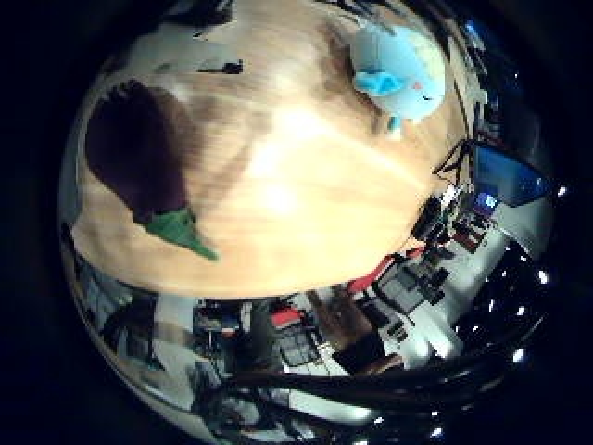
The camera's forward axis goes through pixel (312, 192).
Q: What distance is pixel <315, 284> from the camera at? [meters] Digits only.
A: 0.307
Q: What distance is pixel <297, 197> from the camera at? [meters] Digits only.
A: 0.175
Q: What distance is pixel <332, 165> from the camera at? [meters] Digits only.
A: 0.173
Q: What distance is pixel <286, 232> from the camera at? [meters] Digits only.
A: 0.195
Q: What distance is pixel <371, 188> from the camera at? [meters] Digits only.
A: 0.221
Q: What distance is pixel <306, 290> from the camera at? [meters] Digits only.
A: 0.305
